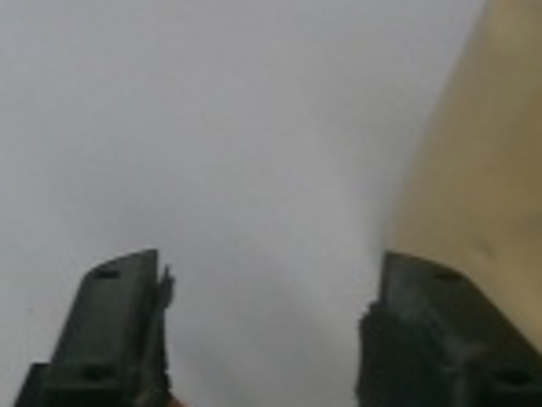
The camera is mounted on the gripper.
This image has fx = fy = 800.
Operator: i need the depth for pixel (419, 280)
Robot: 100 millimetres
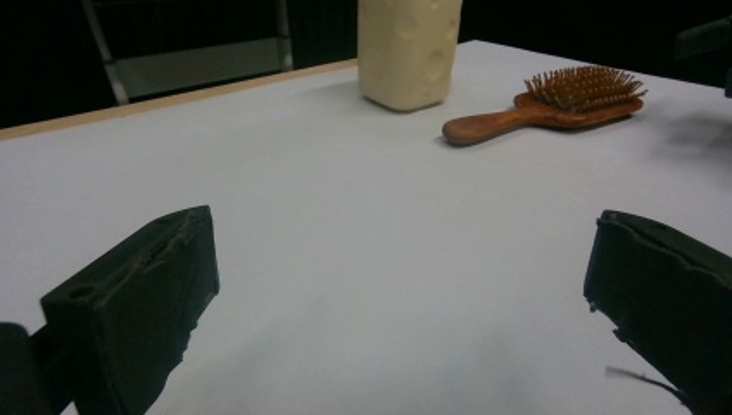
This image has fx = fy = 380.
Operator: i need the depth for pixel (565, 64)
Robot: 570 millimetres
